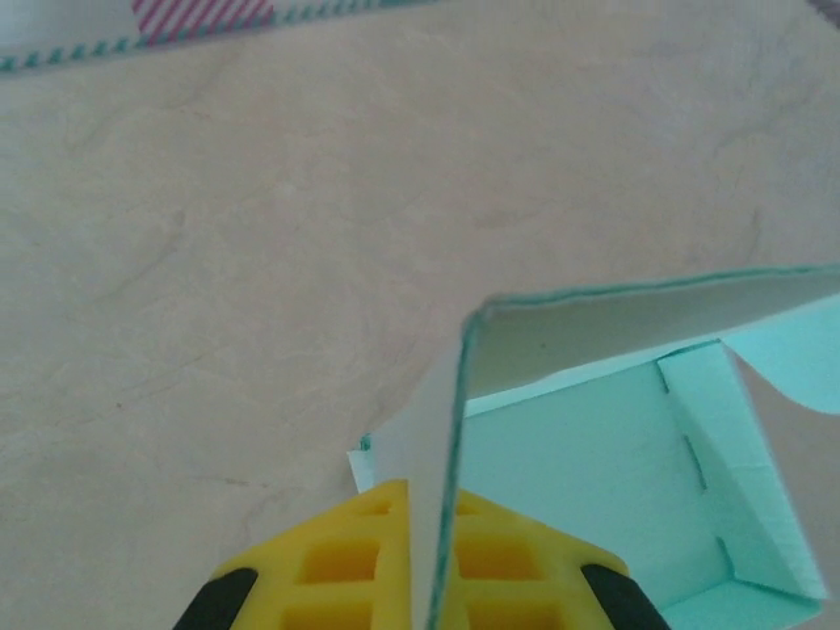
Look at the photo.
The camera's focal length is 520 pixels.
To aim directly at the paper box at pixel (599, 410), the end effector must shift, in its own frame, down.
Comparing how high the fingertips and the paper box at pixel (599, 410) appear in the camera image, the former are lower.
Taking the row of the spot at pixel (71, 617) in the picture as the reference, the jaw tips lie above it.
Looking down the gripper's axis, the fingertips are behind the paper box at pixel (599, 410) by 10.9 cm.
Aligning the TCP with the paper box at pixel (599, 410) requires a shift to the right.
